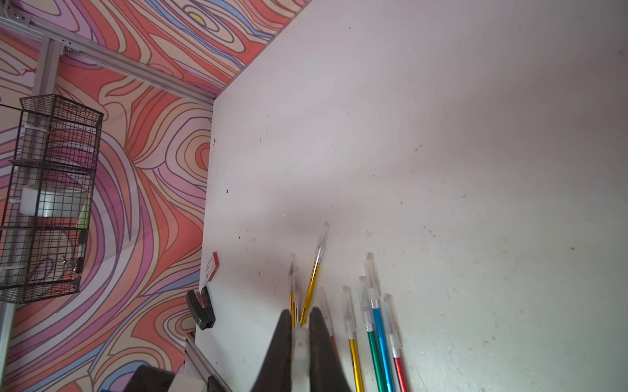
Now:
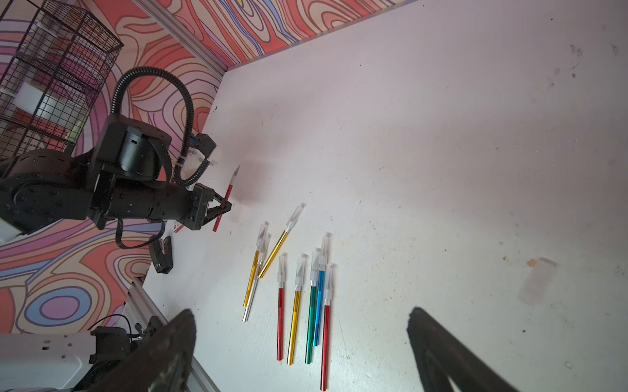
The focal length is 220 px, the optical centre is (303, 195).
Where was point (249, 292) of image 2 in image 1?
hidden
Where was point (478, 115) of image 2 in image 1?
[561, 14]
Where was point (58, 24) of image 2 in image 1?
[43, 118]
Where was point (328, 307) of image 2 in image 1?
[399, 359]
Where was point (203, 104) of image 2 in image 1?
[203, 141]
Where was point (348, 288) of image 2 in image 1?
[419, 329]
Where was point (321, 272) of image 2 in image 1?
[375, 311]
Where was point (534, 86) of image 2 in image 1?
out of view
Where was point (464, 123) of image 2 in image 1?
[537, 36]
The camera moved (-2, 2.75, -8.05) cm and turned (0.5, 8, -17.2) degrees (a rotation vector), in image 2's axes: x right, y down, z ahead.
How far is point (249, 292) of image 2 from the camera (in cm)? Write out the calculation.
In image 1: hidden, so can't triangulate
Depth: about 40.7 cm
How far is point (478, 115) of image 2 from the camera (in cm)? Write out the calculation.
In image 1: (561, 14)
Lens distortion: small, but non-square pixels can throw off triangulation
Depth: about 28.0 cm
